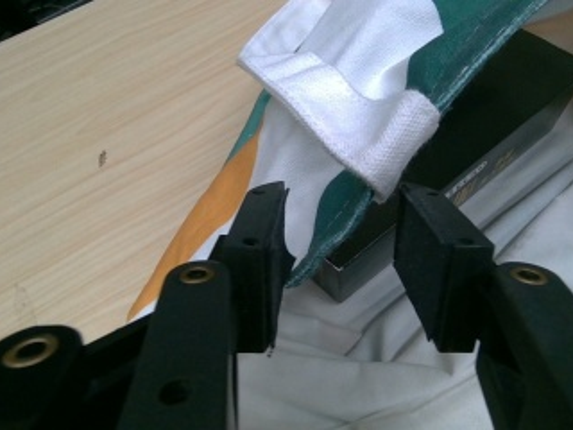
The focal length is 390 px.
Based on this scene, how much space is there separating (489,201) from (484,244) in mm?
171

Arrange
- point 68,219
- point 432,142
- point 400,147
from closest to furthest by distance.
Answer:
1. point 400,147
2. point 432,142
3. point 68,219

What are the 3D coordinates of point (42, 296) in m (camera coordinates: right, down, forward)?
(-0.151, 0.051, 0.253)

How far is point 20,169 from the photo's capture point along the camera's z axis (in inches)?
12.37

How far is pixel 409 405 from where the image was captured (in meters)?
0.16

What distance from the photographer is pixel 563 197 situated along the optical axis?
0.20 meters

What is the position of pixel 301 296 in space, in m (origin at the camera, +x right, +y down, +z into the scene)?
(0.009, 0.046, 0.218)

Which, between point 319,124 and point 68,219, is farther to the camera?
point 68,219

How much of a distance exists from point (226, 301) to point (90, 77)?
359mm

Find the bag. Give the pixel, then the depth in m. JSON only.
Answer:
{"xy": [566, 260], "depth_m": 0.181}

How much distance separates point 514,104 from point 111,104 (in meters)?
0.30

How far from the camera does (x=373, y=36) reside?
0.496 ft

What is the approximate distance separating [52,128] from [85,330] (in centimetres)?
18.4

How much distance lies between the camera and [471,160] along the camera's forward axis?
0.18 meters

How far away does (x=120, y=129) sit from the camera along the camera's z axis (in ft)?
1.04

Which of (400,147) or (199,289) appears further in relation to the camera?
(400,147)

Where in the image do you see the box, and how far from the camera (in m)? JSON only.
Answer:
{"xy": [495, 117], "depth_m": 0.191}

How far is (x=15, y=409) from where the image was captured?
0.05 m

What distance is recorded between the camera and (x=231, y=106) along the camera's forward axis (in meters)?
0.31
